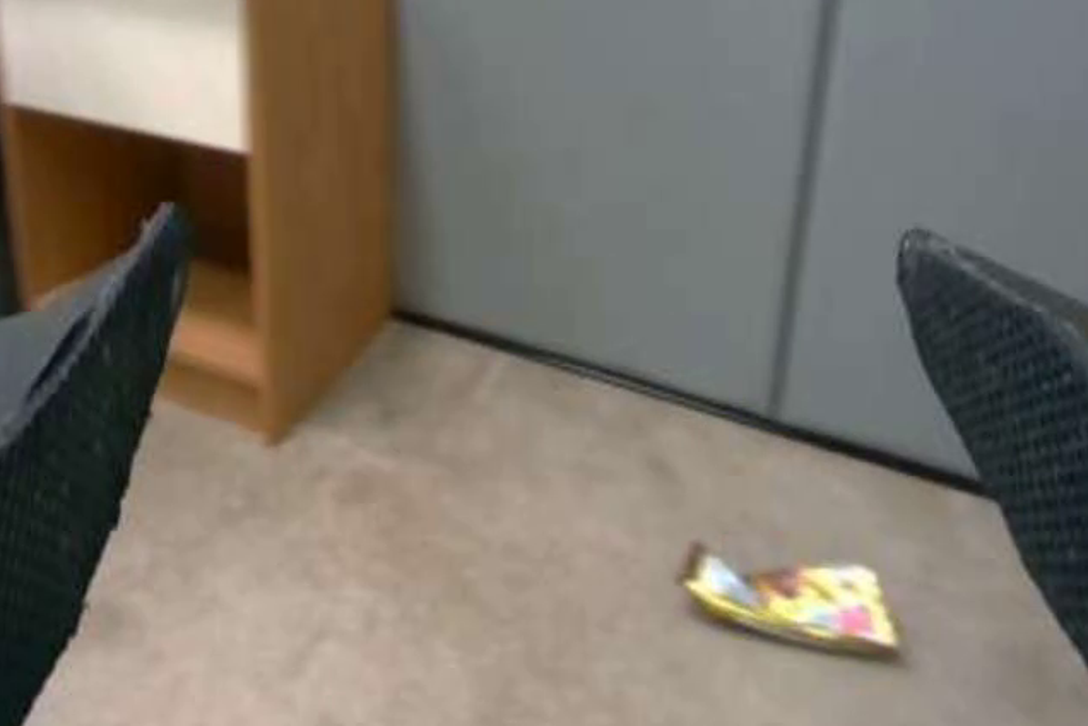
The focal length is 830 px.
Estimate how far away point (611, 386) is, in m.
1.138
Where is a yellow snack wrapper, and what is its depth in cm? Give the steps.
Position in the image: (798, 603)
Opposite edges: (684, 588), (888, 613)
Apparent size = √((888 − 684)² + (613 − 588)²) = 206 px
Physical size ≈ 19.2 cm
Depth = focal length × physical size ÷ apparent size = 830 × 19.2 ÷ 206 = 77.4 cm
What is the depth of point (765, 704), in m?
0.719
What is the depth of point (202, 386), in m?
1.042
